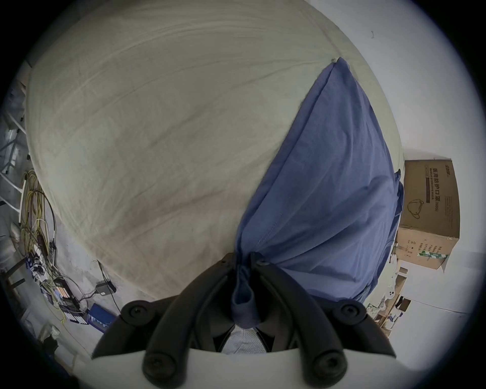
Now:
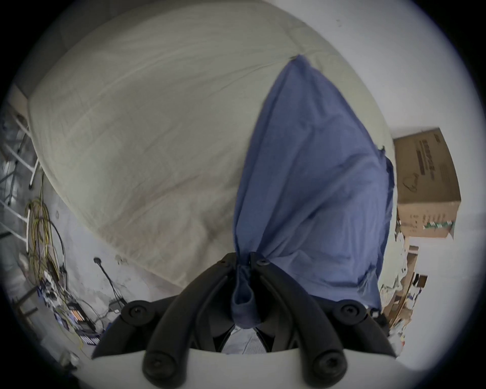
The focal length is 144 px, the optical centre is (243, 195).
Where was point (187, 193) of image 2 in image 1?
[206, 211]
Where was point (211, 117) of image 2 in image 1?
[247, 111]
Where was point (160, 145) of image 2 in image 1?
[175, 139]
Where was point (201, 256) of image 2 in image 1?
hidden
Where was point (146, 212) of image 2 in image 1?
[149, 230]
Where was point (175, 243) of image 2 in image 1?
[184, 270]
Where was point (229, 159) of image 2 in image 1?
[264, 170]
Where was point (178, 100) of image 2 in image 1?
[205, 80]
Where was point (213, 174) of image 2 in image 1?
[242, 189]
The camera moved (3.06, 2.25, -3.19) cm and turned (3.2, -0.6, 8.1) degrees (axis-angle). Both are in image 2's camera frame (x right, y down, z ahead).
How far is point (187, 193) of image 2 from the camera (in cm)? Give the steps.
In image 1: (206, 211)
Lens distortion: small
Without the rotation = (206, 211) rotated by (-3.2, 0.6, -8.1) degrees = (210, 224)
Shift in y = 224 − 193 = 31 px
Pixels from centre = 224 − 195 = 29 px
Depth = (focal length × move down − pixels from centre × move ahead) / shift = (144 × 2.25 − 29 × (-3.19)) / 31 = (324 − (-92.51)) / 31 = 416.51 / 31 = 13.4 cm
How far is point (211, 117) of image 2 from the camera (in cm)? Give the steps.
In image 1: (247, 111)
Lens distortion: too large to triangulate
Estimated depth ≈ 14.3 cm
